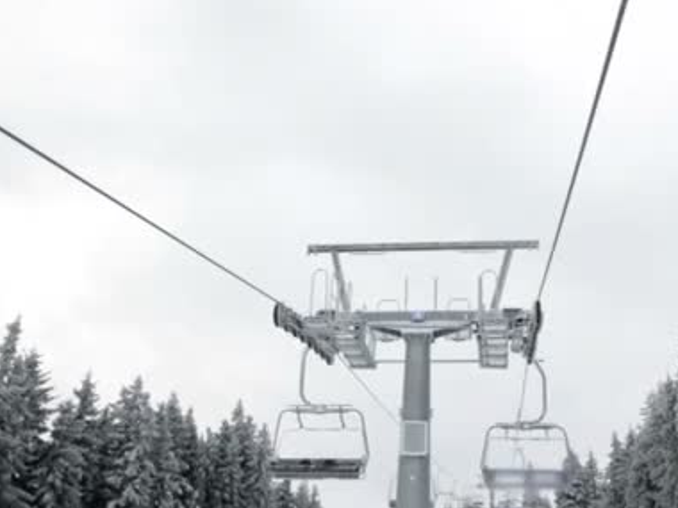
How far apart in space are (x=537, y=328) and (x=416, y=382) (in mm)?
2475

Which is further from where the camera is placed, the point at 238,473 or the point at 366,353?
the point at 238,473

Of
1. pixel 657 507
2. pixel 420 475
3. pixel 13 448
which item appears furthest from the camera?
pixel 657 507

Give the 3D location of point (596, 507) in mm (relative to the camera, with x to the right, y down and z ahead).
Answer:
(24452, 24066, 72411)

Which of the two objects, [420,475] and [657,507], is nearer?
[420,475]

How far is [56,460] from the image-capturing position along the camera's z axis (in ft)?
119

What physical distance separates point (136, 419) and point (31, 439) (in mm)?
5769

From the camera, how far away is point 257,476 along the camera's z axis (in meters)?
58.8

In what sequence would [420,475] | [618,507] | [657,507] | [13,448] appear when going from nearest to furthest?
[420,475] < [13,448] < [657,507] < [618,507]

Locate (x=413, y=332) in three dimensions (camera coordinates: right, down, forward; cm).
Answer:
(141, 149, 1473)

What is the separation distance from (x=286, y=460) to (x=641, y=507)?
51.7 metres

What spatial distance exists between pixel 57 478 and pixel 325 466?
84.2 ft

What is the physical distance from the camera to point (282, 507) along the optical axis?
75.7 metres

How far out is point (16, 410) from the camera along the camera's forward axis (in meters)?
34.8

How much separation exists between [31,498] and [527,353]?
1087 inches

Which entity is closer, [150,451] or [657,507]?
[150,451]

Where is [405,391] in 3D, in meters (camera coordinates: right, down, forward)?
(1.23, 2.51, 14.21)

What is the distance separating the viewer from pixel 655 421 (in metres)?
52.0

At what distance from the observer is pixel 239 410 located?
60275 mm

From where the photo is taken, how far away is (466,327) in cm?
1456

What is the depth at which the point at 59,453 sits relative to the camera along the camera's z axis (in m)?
36.5

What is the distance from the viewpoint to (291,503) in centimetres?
7806

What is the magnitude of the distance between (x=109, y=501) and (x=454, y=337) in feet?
99.2
